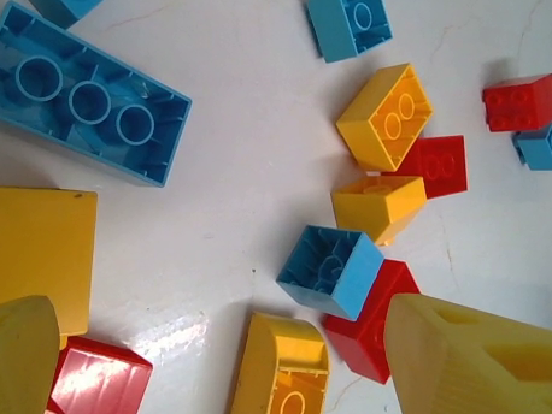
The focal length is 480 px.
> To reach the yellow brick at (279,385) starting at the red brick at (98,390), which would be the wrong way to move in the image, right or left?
Left
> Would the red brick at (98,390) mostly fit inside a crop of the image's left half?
Yes
